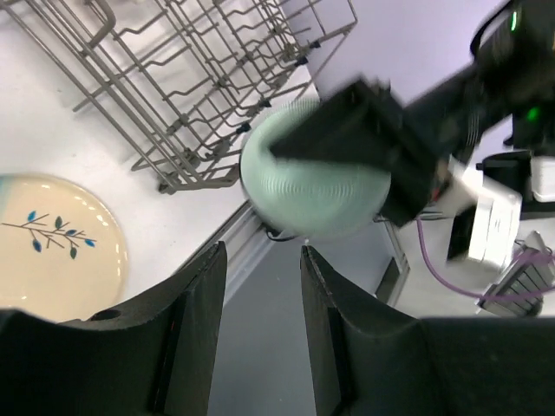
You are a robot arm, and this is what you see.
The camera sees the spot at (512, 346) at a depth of 31mm.
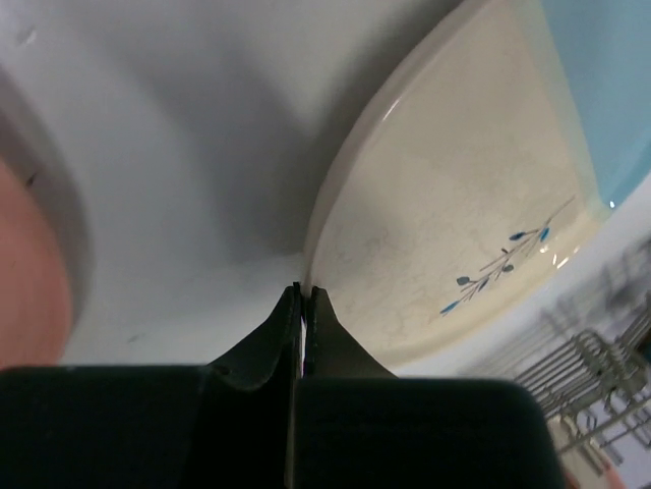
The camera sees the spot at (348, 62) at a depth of 117mm.
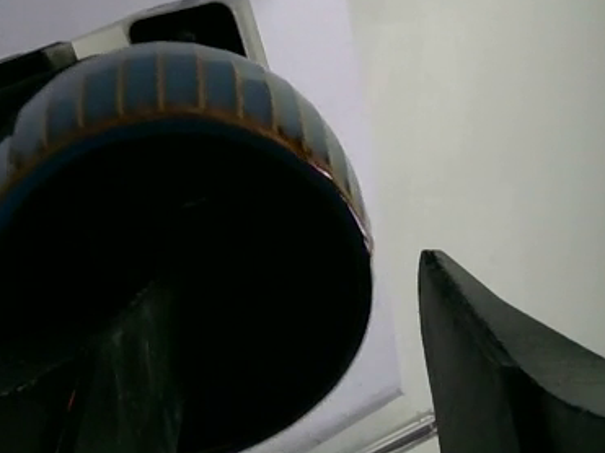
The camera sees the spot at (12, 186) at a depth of 101mm.
